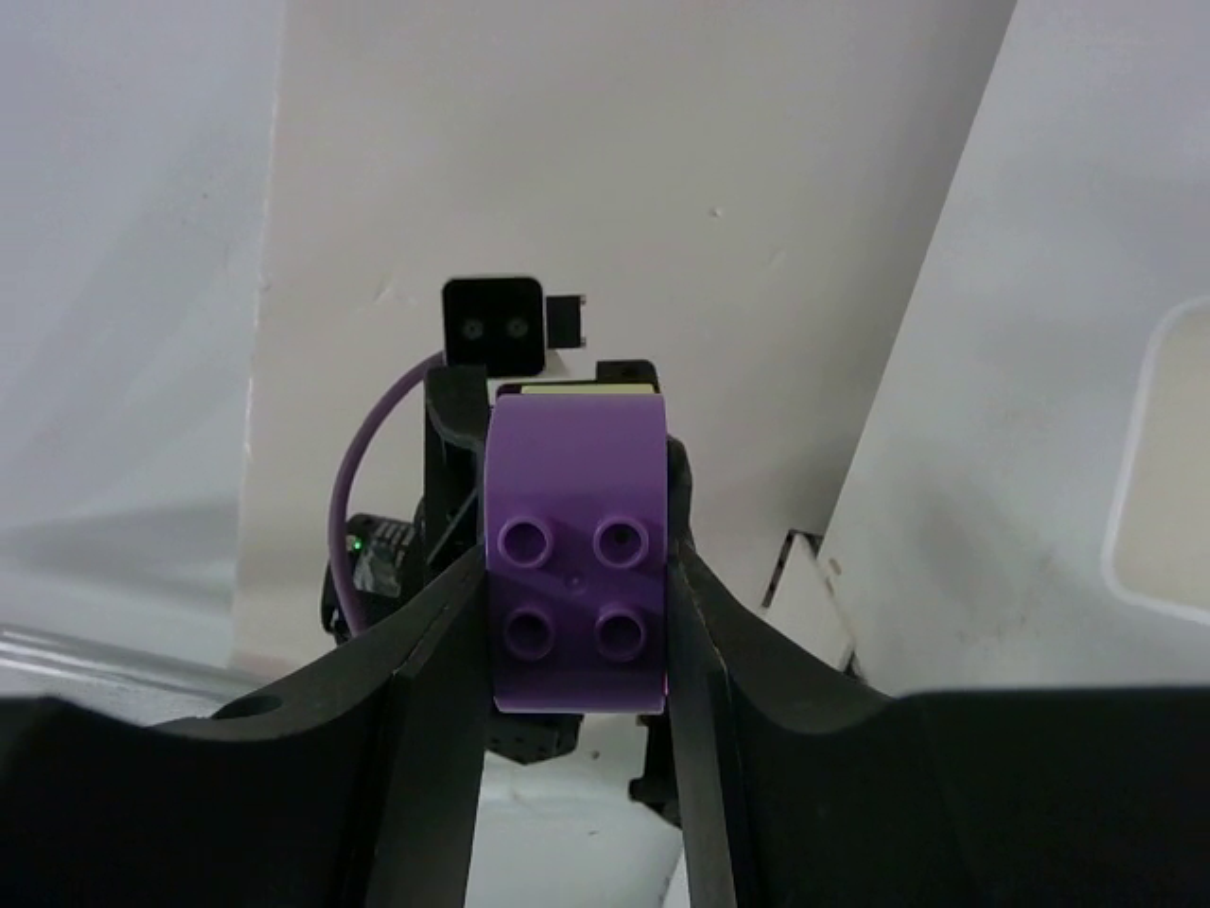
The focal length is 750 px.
> The chunky purple rounded block @ (577, 462) width?
A: 3.0 cm B: 1.4 cm
A
> How far away does the chunky purple rounded block @ (577, 462) sit from the point where this was shot?
A: 7.3 cm B: 2.4 cm C: 4.2 cm D: 12.9 cm
D
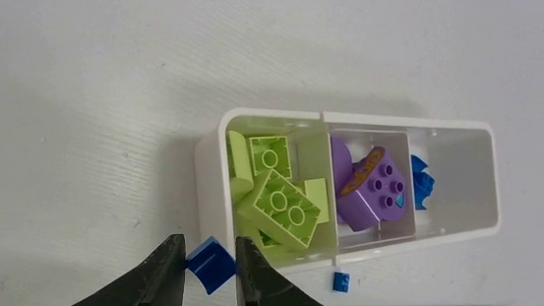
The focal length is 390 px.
> The tiny blue brick @ (212, 265) width, in centimetres?
1.6 cm
> How far away does the chunky purple block @ (368, 201) sit from the point where this was shot?
A: 26.9 cm B: 12.5 cm C: 5.8 cm
A
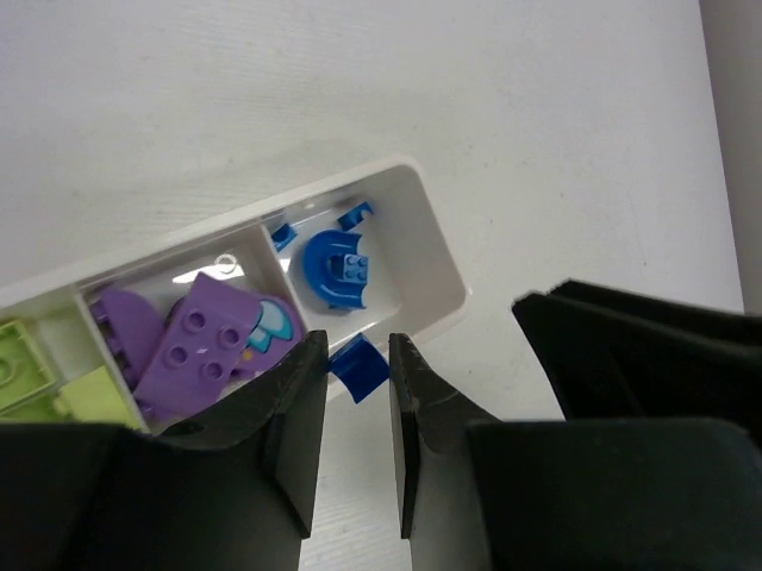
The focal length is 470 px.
> How far away does the tiny blue brick @ (361, 368) sit from the point where this was shot?
A: 28.3 cm B: 15.6 cm
B
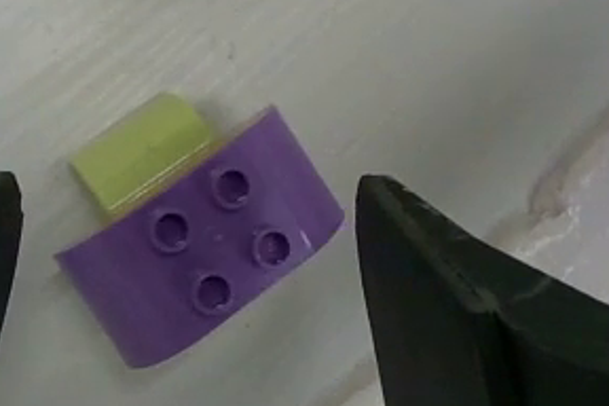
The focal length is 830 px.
> How far away does the chunky purple rounded block @ (248, 216) sit from the point where this was shot?
A: 152.7 cm B: 75.1 cm C: 37.0 cm D: 18.2 cm
D
